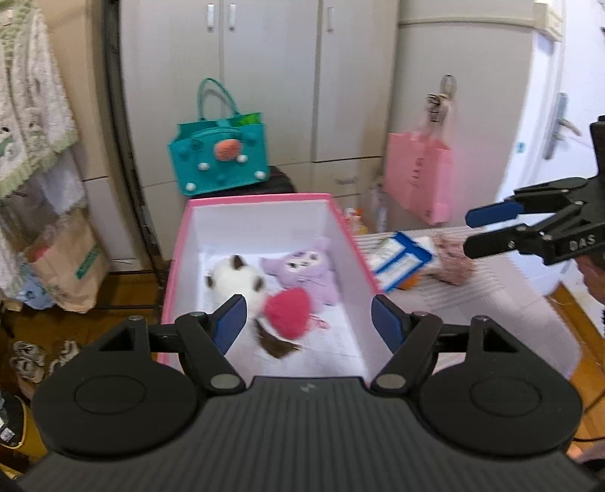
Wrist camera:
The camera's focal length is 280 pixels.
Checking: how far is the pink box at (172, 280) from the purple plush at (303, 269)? 18.4 centimetres.
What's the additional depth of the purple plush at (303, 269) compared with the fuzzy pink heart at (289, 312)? 5.9 centimetres.
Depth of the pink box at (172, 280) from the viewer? 26.0 centimetres.
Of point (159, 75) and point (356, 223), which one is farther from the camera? Point (356, 223).
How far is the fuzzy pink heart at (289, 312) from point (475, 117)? 79.9 centimetres.
